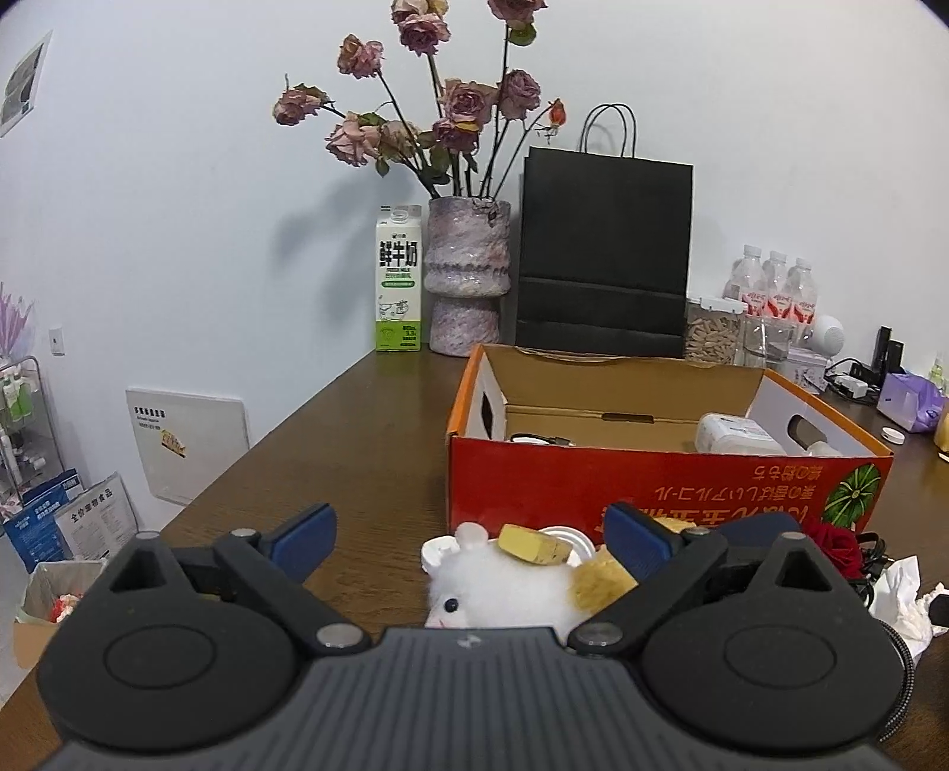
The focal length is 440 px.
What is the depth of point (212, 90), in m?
0.666
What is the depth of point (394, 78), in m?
0.642
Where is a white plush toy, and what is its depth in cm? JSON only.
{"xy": [499, 588], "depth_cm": 16.4}
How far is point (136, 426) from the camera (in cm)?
95.9
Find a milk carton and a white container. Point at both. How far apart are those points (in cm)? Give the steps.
Milk carton: pixel (399, 279), depth ≈ 66.5 cm
White container: pixel (739, 436), depth ≈ 30.6 cm
Gap in the image plane ≈ 38.8 cm
Depth gap = 66.5 - 30.6 = 35.9 cm
Straight-line distance = √(gap in the image plane² + depth gap²) = √(38.8² + 35.9²) = 52.9 cm
